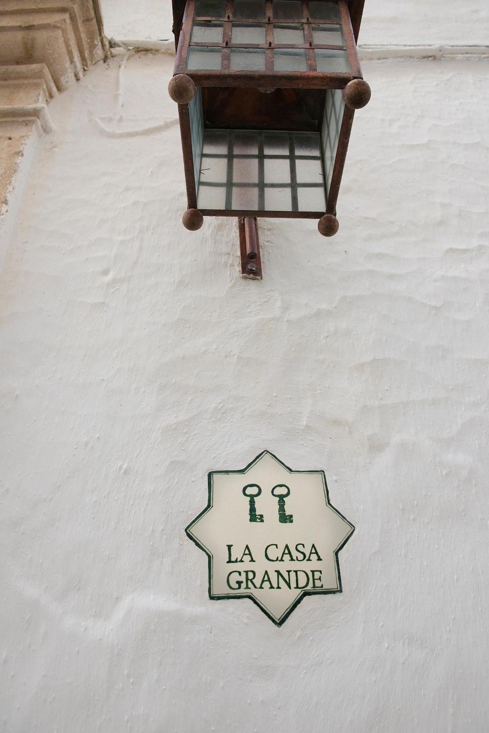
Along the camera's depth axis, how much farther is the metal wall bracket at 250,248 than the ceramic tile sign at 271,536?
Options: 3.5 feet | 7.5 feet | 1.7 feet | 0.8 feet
0.8 feet
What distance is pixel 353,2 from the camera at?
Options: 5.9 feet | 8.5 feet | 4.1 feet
4.1 feet
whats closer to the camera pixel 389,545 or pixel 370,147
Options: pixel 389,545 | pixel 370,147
pixel 389,545
